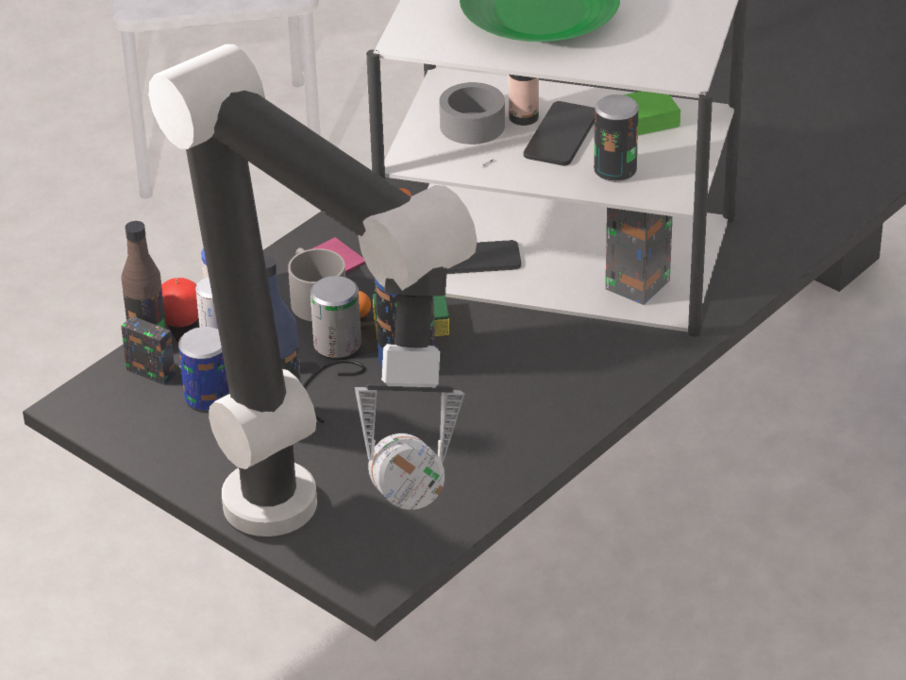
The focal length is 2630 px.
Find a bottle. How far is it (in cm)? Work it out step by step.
Location: (142, 279)
Endpoints: (121, 278), (159, 273)
Span in the image = √((159 − 121)² + (278 − 273)²) = 38 px
Real span ≈ 5.8 cm
Distance = focal length × real span ÷ span in the image = 2630 × 5.8 ÷ 38 = 401.4 cm
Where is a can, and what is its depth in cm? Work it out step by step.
Location: (615, 138)
Endpoints: (615, 181), (617, 95)
Span in the image = √((617 − 615)² + (181 − 95)²) = 86 px
Real span ≈ 13.4 cm
Distance = focal length × real span ÷ span in the image = 2630 × 13.4 ÷ 86 = 409.8 cm
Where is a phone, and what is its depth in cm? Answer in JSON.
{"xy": [561, 133], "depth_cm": 412.0}
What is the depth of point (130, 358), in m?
4.03
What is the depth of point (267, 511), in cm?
375.0
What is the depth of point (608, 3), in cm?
398.8
